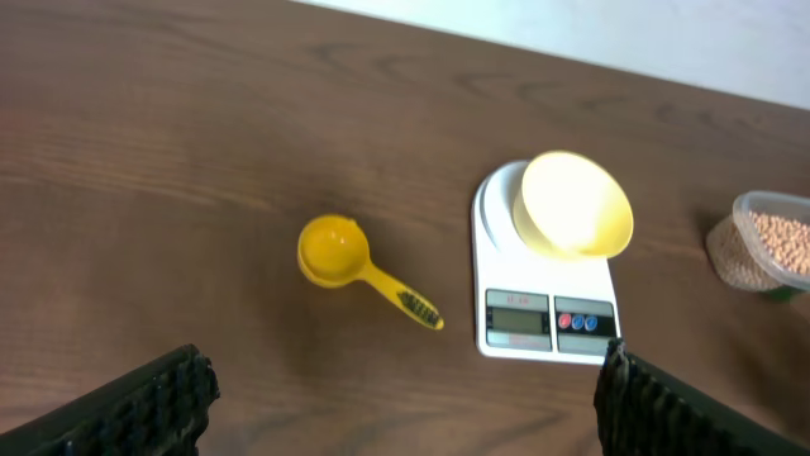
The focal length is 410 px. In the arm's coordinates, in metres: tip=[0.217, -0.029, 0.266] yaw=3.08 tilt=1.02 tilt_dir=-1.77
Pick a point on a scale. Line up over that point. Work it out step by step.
Scale: at (547, 312)
Going straight down, the gripper lands at: (328, 446)
Gap right in the picture ~ 0.198 m
Gap up in the picture ~ 0.120 m
Picture right, in the arm's axes = (cos(yaw), sin(yaw)) = (cos(3.08), sin(3.08)) = (-0.998, 0.062)
Picture up, in the arm's axes = (-sin(yaw), cos(yaw)) = (-0.062, -0.998)
Move = gap right * picture right + gap up * picture up = 0.198 * (-0.998, 0.062) + 0.120 * (-0.062, -0.998) = (-0.205, -0.107) m
Target = tip + move = (0.217, -0.029) + (-0.205, -0.107) = (0.012, -0.136) m
Distance to move = sqrt((-0.205)**2 + (-0.107)**2) = 0.231 m
Already lined up (within 0.02 m)? 0.231 >= 0.02, so no
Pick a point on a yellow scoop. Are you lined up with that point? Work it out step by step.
Yellow scoop: at (336, 264)
Going straight down, the gripper lands at: (328, 446)
Gap right in the picture ~ -0.010 m
Gap up in the picture ~ 0.150 m
Picture right, in the arm's axes = (cos(yaw), sin(yaw)) = (cos(3.08), sin(3.08)) = (-0.998, 0.062)
Picture up, in the arm's axes = (-sin(yaw), cos(yaw)) = (-0.062, -0.998)
Move = gap right * picture right + gap up * picture up = -0.010 * (-0.998, 0.062) + 0.150 * (-0.062, -0.998) = (0.001, -0.150) m
Target = tip + move = (0.217, -0.029) + (0.001, -0.150) = (0.218, -0.179) m
Distance to move = sqrt(0.001**2 + (-0.150)**2) = 0.150 m
Lined up (within 0.02 m)? 0.150 >= 0.02, so no
